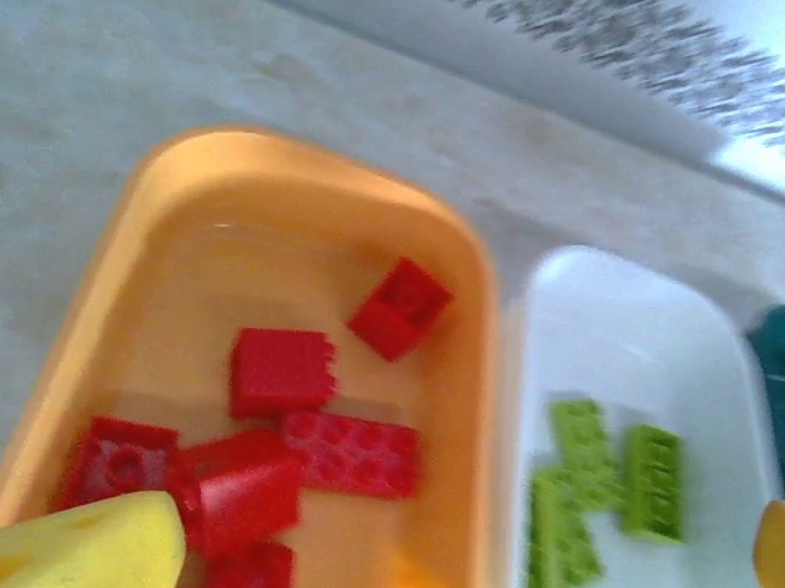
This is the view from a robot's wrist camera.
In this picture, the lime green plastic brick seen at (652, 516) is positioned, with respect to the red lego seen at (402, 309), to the right.
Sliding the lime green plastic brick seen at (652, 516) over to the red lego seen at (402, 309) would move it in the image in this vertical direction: up.
